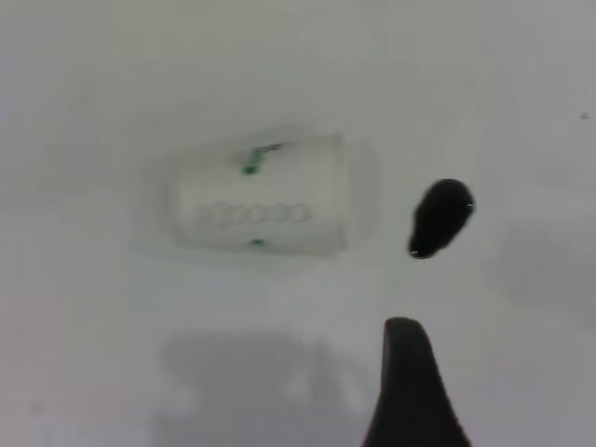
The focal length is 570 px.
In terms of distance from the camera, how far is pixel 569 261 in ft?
1.502

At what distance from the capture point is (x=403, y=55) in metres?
0.490

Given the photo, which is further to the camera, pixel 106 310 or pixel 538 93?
pixel 538 93

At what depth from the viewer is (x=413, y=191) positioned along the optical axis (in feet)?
1.520

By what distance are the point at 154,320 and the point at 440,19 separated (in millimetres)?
348

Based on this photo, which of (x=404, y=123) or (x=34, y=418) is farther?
(x=404, y=123)

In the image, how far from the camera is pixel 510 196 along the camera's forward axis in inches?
18.37

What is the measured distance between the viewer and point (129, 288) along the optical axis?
43.2 cm

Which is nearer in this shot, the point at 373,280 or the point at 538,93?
the point at 373,280

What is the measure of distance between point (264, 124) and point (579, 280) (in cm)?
28.1

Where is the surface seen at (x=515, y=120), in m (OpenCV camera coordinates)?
(0.177, -0.092, 0.482)

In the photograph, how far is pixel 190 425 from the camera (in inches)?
16.25

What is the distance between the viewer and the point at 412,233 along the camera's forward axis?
17.93 inches

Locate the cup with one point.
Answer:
(265, 197)

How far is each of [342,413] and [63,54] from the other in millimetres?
362

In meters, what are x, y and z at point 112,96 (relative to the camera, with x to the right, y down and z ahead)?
(-0.156, -0.109, 0.466)

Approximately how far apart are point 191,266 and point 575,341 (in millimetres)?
301

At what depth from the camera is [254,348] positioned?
428 mm

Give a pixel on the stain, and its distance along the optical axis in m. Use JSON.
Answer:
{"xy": [440, 219], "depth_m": 0.460}
